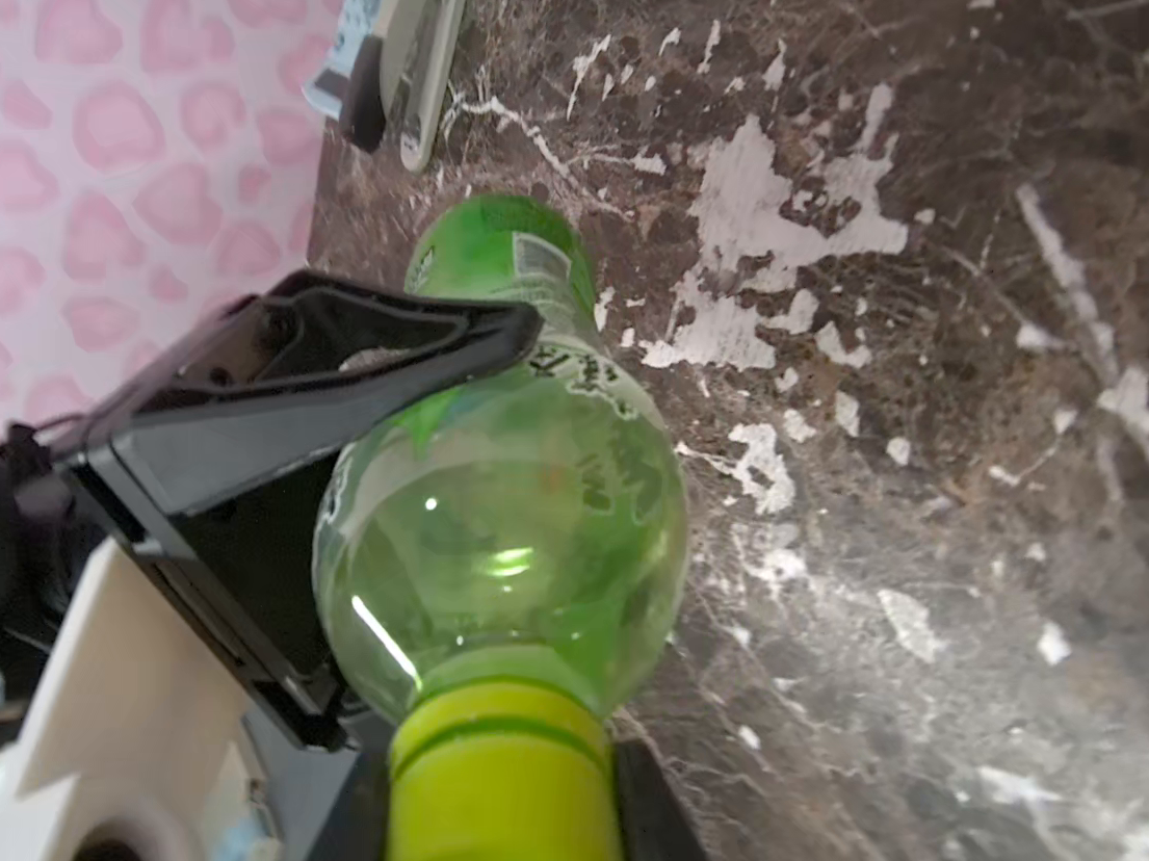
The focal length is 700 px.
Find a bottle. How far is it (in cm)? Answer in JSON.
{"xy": [500, 519], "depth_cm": 10.8}
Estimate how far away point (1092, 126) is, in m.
0.196
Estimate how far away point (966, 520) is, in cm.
22.0
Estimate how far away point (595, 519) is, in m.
0.110
